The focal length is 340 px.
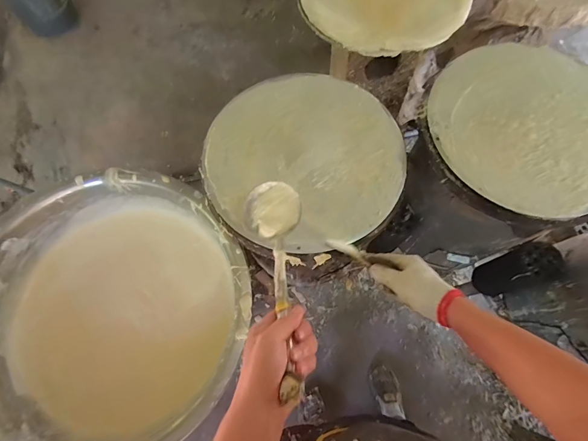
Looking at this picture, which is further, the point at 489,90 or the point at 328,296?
the point at 328,296

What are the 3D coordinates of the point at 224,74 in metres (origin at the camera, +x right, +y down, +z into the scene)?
(-0.392, -0.820, 1.905)

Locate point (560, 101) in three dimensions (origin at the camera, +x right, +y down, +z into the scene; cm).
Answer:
(51.9, -23.2, 66.0)

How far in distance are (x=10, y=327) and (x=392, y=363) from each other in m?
1.19

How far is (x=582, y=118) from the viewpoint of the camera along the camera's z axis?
2.155 ft

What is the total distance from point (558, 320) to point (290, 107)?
80.6 cm

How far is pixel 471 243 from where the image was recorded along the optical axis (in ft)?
2.76

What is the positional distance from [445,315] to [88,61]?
233.4 cm

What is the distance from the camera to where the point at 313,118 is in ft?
2.19

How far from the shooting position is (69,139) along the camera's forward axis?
172.4cm

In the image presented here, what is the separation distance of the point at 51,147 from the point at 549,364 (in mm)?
2083

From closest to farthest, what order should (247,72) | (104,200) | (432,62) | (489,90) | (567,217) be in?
(567,217)
(489,90)
(104,200)
(432,62)
(247,72)

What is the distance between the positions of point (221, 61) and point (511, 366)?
6.360 ft

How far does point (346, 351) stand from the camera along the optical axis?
4.221ft

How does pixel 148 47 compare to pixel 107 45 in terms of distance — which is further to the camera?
pixel 107 45

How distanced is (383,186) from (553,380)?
378mm

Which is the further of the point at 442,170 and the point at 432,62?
the point at 432,62

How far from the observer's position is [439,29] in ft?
2.51

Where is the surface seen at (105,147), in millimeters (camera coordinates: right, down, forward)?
(-966, -374, 1740)

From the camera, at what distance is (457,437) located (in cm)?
120.2

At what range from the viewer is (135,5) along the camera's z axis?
2204 mm

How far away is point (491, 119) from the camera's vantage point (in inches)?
26.08

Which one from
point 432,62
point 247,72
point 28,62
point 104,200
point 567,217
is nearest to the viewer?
point 567,217
